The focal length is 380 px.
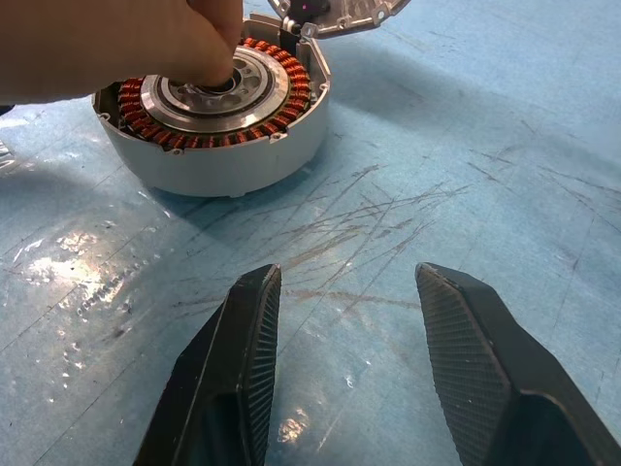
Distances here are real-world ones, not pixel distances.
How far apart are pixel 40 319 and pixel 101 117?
76 mm

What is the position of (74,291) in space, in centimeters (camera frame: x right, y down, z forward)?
(-8.5, 2.1, 13.9)

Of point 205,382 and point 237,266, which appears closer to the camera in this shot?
point 205,382

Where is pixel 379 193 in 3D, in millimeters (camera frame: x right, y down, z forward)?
(32, -18, 167)

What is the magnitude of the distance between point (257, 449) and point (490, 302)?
50 mm

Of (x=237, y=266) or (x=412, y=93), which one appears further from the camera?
(x=412, y=93)

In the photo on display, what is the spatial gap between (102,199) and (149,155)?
40 millimetres

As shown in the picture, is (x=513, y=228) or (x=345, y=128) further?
(x=345, y=128)

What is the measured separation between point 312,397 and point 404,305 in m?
0.05

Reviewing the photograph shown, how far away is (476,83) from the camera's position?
0.21m

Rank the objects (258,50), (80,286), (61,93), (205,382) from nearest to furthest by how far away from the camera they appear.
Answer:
(205,382), (61,93), (80,286), (258,50)

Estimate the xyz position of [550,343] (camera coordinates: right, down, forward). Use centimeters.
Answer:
(8.5, 3.8, 13.3)

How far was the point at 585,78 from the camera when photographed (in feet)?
0.71

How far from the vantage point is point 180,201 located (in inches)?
6.39

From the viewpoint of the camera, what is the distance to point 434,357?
3.53 inches

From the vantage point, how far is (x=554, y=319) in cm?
13.7

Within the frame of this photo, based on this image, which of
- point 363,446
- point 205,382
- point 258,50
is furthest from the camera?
point 258,50

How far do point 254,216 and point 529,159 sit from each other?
0.13m

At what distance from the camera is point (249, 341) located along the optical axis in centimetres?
6.7

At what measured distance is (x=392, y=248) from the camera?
152 mm

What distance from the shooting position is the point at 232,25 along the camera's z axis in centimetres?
12.3

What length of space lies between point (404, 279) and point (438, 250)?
0.064 feet

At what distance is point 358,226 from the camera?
0.16 metres
